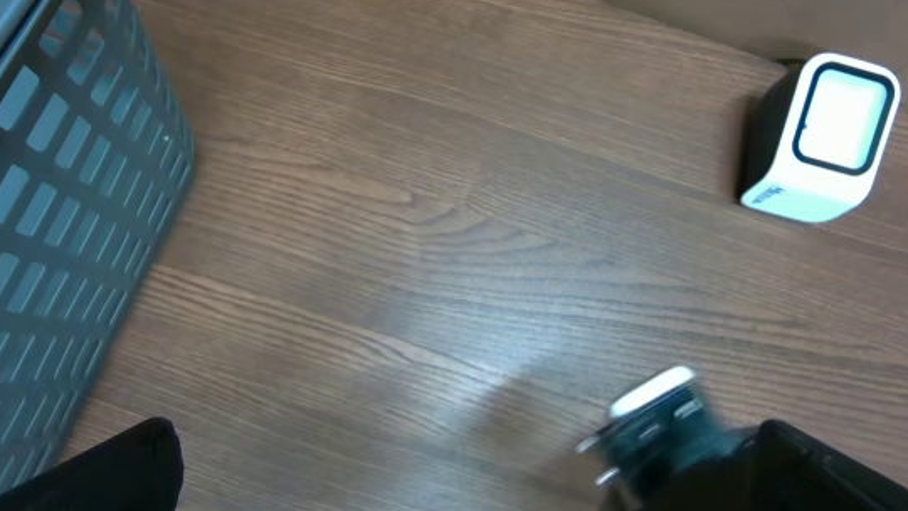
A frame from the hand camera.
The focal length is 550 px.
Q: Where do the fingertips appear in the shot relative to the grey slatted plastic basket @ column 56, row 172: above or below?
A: Below
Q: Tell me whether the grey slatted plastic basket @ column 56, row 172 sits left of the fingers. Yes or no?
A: Yes
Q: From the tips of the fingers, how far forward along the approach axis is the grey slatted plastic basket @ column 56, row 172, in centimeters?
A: 18 centimeters
